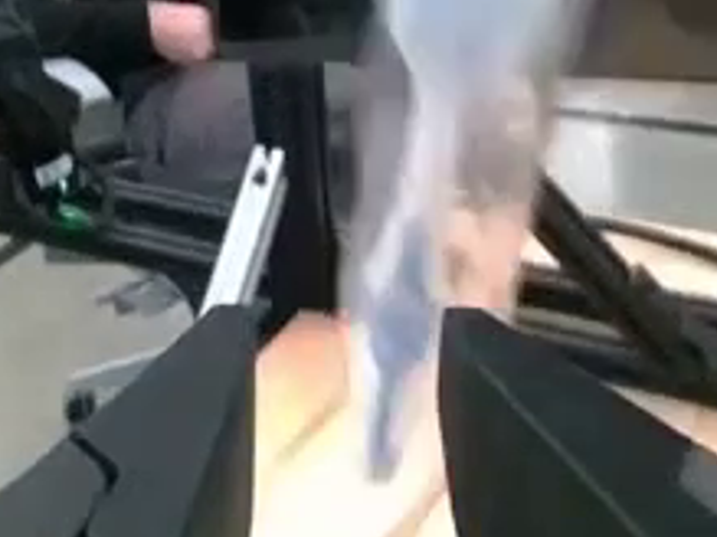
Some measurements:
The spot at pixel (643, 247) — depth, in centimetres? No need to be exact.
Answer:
Around 69 centimetres.
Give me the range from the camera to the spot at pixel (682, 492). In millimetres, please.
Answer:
Around 70 millimetres.
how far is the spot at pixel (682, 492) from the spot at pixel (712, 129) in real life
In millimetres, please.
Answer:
Around 2836 millimetres.
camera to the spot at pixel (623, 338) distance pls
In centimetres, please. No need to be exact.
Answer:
Around 59 centimetres.
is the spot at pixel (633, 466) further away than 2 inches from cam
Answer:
Yes.
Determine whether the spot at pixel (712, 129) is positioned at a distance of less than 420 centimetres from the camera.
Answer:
Yes.
